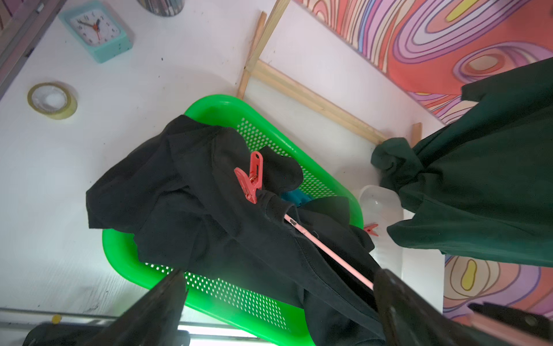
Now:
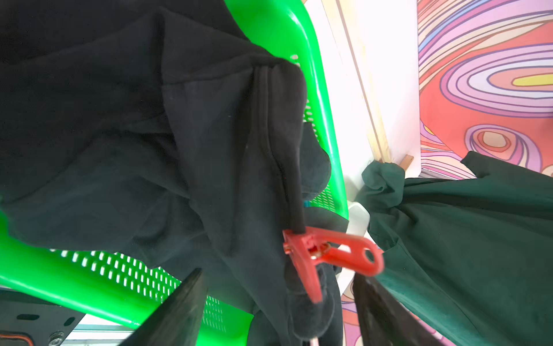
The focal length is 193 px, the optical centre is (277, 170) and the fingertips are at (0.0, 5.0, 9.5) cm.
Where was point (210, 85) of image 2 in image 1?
[192, 154]
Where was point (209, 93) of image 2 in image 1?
[192, 158]
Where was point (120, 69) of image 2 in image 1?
[158, 166]
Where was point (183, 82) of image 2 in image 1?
[181, 158]
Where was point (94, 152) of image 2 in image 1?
[159, 205]
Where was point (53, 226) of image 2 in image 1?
[153, 248]
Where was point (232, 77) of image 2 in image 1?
[202, 148]
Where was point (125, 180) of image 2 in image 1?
[177, 218]
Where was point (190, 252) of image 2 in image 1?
[229, 256]
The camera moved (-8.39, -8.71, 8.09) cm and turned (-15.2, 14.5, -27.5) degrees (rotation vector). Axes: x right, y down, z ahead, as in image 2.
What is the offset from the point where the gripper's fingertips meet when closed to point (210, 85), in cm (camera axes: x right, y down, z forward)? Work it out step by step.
Match in image 1: (192, 154)
Lens distortion: small
Corrected for the turn = (192, 154) rotated by (15.2, -14.5, 27.5) degrees = (151, 32)
Parallax in x = 151 - 210 = -59 px
Pixels from centre = 151 - 277 = -126 px
Depth = (focal length * move right - pixels from centre * move ahead) / parallax = (193 * (-8.39) - (-126) * 8.09) / (-59) = (-1619.27 - (-1019.34)) / (-59) = -599.93 / (-59) = 10.2 cm
Right of the camera ~ -3.6 cm
Down from the camera ~ -4.2 cm
From the fingertips = (right, down, depth) - fingertips = (-3.6, -4.2, 10.2) - (0.0, 5.0, 9.5) = (-3.6, -9.2, 0.7) cm
Between the fingers? no
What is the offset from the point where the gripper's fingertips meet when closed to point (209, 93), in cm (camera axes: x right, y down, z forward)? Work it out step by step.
Match in image 1: (192, 158)
Lens distortion: small
Corrected for the turn = (192, 158) rotated by (15.2, -14.5, 27.5) degrees = (149, 37)
Parallax in x = 149 - 209 = -60 px
Pixels from centre = 149 - 277 = -128 px
Depth = (focal length * move right - pixels from centre * move ahead) / parallax = (193 * (-8.39) - (-128) * 8.09) / (-60) = (-1619.27 - (-1035.52)) / (-60) = -583.75 / (-60) = 9.7 cm
Right of the camera ~ -3.4 cm
Down from the camera ~ -3.6 cm
From the fingertips = (right, down, depth) - fingertips = (-3.4, -3.6, 9.7) - (0.0, 5.0, 9.5) = (-3.4, -8.6, 0.2) cm
Between the fingers? no
